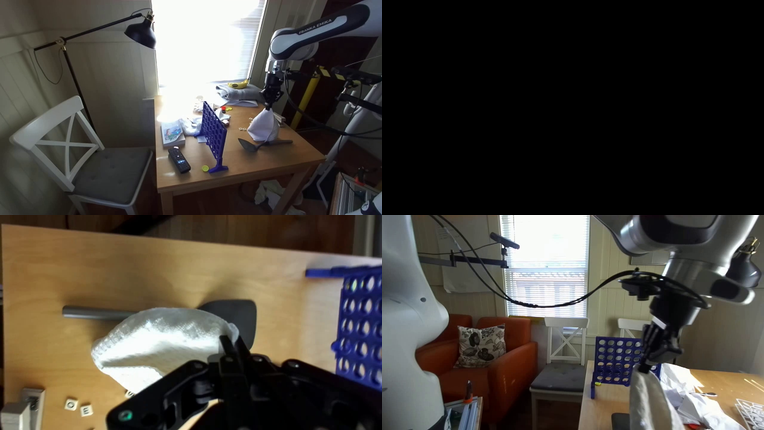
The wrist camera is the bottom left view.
depth to point [353, 373]: 358 mm
depth at point [137, 299]: 409 mm
depth at point [61, 405]: 415 mm
camera-to-point [178, 280] distance: 411 mm
camera depth of point [208, 400]: 126 mm
real distance point [178, 280] to point [353, 373]: 338 mm
dist point [234, 270] to point [137, 299]: 192 mm
